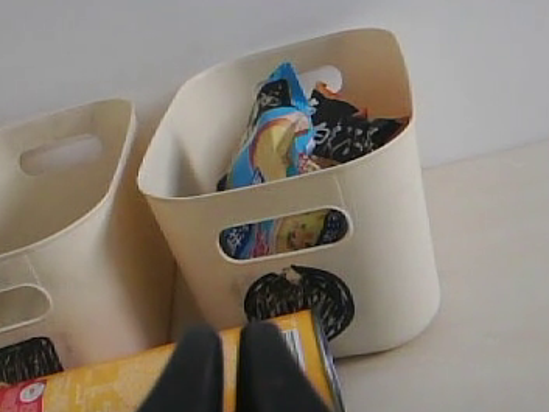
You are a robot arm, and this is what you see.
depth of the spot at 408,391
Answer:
~465 millimeters
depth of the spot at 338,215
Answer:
~454 millimeters
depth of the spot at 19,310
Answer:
~483 millimeters
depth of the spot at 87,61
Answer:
~653 millimeters
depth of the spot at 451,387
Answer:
~458 millimeters
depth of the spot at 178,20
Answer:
~633 millimeters
